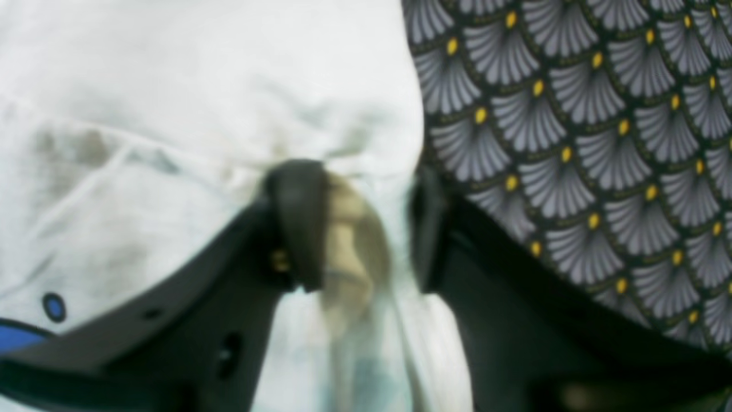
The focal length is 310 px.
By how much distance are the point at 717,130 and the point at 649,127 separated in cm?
3.1

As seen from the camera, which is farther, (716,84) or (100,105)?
(716,84)

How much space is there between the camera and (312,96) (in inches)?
4.29

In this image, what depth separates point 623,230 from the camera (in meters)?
0.13

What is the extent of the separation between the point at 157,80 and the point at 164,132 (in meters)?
0.02

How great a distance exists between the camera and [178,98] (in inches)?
4.26

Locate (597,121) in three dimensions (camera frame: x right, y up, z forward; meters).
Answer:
(0.094, 0.035, 0.127)

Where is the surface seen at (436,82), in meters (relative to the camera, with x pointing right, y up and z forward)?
(0.027, 0.049, 0.123)

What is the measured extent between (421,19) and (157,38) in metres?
0.10

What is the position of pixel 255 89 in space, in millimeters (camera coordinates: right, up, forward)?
(-39, 41, 110)

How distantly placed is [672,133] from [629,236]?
4.6 cm

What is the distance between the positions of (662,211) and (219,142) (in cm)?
17.6

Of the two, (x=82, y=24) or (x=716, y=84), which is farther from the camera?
(x=716, y=84)

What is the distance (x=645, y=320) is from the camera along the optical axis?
129 mm

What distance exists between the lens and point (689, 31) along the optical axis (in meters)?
0.13

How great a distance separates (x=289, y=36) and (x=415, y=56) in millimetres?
48

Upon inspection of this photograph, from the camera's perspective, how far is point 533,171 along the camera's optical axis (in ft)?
0.41

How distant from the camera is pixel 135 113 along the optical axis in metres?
0.11

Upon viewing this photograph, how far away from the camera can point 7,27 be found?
101mm

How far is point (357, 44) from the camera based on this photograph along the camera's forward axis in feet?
0.37
